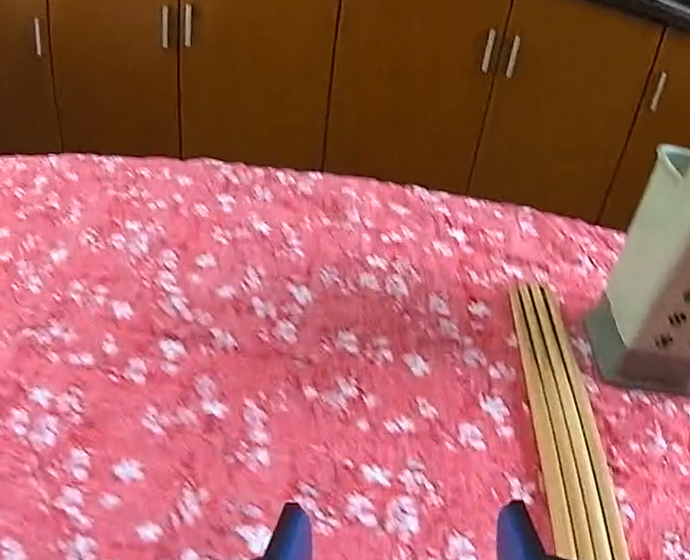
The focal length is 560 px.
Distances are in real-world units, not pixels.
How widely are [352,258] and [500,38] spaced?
1.093m

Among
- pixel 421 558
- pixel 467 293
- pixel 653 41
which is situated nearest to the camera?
pixel 421 558

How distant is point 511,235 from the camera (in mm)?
336

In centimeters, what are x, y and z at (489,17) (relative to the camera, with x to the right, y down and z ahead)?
(30.5, -61.2, 115.3)

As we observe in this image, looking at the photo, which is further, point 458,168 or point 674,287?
point 458,168

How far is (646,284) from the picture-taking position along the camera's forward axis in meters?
0.221

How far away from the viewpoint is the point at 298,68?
1.271m

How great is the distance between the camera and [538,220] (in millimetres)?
356

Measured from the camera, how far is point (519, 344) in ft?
0.852

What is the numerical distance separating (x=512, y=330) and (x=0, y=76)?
5.221 feet

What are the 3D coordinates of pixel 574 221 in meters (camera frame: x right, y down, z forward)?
(0.156, -0.044, 0.364)

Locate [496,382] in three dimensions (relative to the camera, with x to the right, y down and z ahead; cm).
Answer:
(6.7, 4.5, 23.8)

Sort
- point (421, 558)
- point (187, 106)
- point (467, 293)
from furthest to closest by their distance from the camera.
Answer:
point (187, 106)
point (467, 293)
point (421, 558)

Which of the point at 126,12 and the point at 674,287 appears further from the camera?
the point at 126,12

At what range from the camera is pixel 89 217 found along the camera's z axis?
0.319 metres

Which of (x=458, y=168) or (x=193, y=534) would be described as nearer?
(x=193, y=534)

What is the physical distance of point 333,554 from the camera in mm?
167

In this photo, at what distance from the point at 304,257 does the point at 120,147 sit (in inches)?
51.69

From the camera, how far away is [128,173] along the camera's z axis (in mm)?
363

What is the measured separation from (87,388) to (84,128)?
1.397 m

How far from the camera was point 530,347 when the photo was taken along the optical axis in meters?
0.255

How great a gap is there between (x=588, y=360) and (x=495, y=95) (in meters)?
1.144

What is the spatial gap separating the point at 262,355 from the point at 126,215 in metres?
0.146
